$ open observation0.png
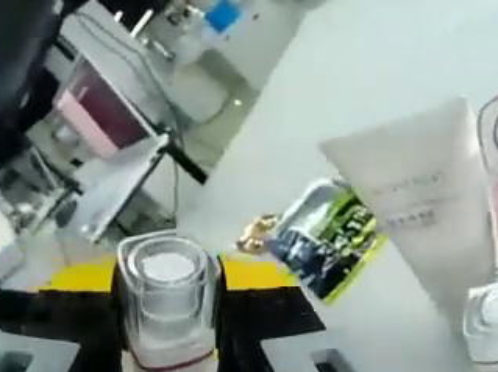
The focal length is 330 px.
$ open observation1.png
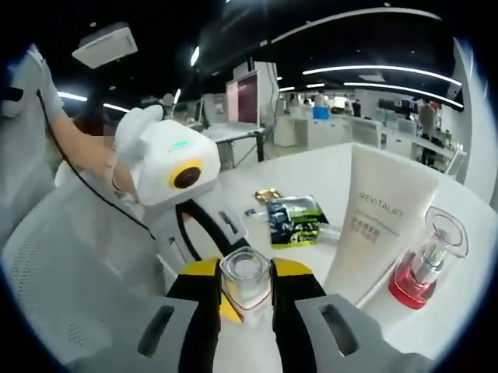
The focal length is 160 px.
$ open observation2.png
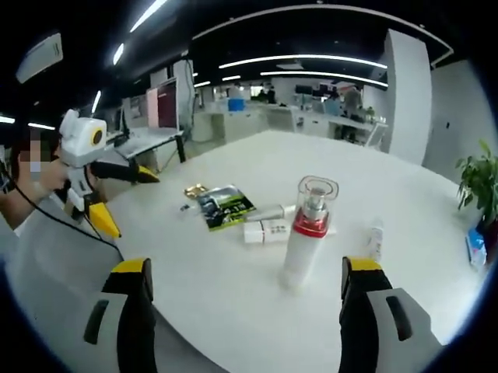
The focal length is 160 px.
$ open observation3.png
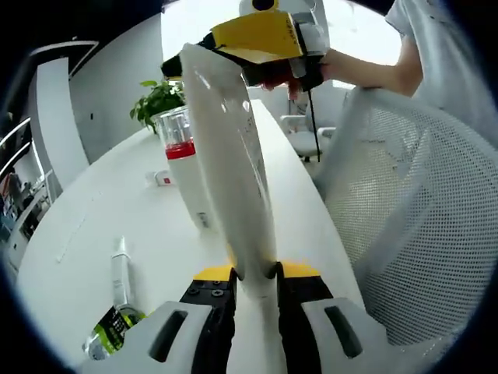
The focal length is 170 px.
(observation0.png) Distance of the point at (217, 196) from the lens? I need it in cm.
62.7cm
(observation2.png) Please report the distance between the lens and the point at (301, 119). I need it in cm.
220.8cm
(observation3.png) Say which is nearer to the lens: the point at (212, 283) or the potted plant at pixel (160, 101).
The point at (212, 283)
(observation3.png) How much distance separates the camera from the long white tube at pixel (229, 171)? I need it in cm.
6.4cm
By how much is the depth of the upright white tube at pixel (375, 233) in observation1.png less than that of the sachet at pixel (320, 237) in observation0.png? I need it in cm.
28.5cm
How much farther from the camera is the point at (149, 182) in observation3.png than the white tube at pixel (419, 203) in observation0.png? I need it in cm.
23.2cm
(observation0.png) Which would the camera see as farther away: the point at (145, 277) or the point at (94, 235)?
The point at (94, 235)
